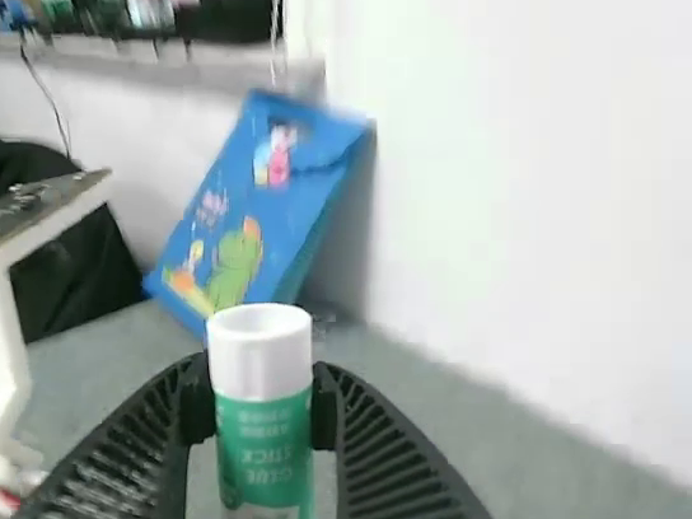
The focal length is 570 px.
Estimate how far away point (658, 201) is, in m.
0.395
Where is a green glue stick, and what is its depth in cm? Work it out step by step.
Position in the image: (261, 428)
Edge pixels: (216, 436), (310, 433)
Apparent size = √((310 - 216)² + (436 - 433)²) = 94 px
Actual size ≈ 2.0 cm
Distance from the camera = focal length · actual size / apparent size = 570 · 2.0 / 94 = 12.1 cm
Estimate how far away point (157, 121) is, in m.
0.943
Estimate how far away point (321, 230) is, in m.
0.576
